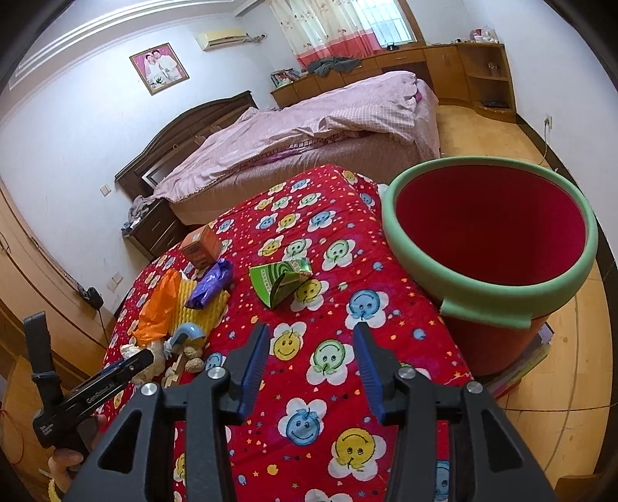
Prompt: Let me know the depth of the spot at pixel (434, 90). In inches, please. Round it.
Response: 75

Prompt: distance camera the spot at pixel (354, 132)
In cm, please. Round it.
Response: 75

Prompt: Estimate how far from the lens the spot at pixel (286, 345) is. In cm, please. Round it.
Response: 20

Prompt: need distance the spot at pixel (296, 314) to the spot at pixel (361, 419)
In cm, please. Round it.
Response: 11

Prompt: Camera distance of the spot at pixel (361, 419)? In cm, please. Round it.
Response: 13

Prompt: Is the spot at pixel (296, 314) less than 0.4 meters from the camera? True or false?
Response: true

